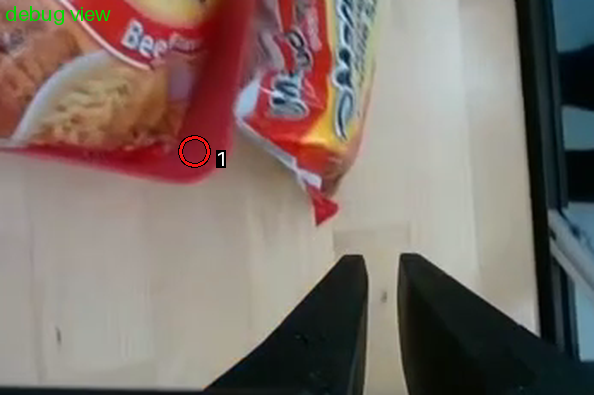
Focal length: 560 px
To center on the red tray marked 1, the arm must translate left.
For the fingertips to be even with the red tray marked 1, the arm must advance 9.9 cm.
